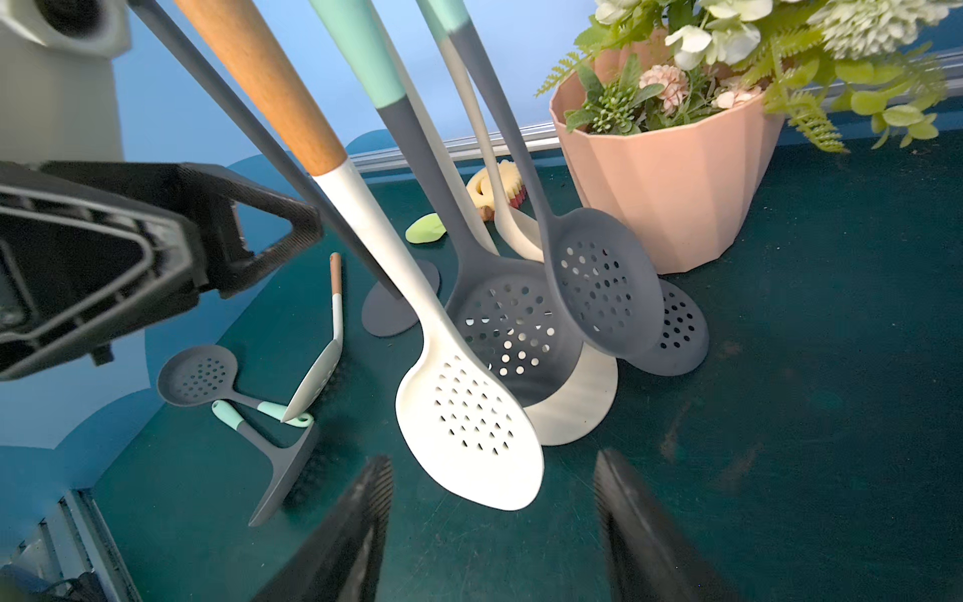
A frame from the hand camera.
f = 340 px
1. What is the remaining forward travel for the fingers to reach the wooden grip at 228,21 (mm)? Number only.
63
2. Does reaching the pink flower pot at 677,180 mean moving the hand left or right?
right
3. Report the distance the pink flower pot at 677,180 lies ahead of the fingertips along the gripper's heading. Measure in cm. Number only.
22.0
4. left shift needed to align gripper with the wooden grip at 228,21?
yes
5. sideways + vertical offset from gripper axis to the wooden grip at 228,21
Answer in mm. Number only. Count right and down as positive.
-84, -108
